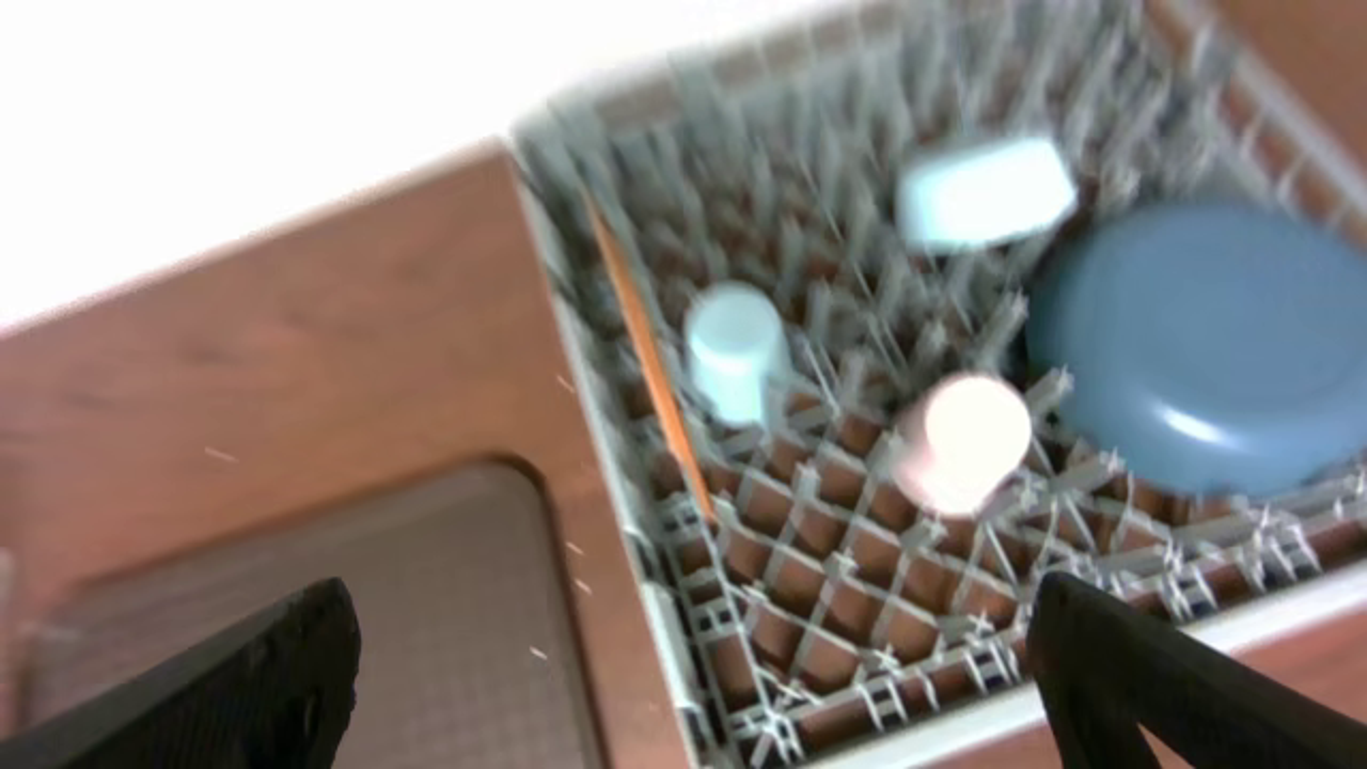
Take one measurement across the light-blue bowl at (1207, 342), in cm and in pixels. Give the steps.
Real size ≈ 17.5 cm
Edge pixels: (1197, 203), (1197, 492)
Size in pixels = 492 - 203 = 289 px
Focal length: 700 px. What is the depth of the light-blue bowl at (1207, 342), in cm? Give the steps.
Distance from the camera = focal length · real size / size in pixels = 700 · 17.5 / 289 = 42.4 cm
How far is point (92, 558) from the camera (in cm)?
53.6
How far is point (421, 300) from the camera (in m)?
0.584
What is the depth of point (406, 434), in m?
0.541
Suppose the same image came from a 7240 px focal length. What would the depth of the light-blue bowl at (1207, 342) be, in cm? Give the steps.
Distance from the camera = focal length · real size / size in pixels = 7240 · 17.5 / 289 = 438.4 cm
